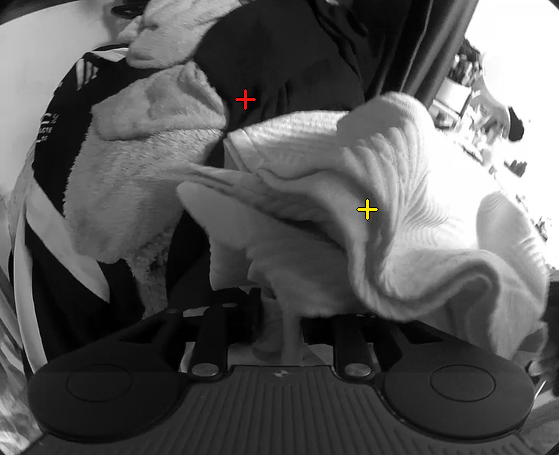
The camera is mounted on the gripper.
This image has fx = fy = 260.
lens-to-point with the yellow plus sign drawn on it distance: 0.086 meters.
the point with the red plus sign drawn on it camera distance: 0.197 meters.
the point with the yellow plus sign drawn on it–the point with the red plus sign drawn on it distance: 0.162 meters.
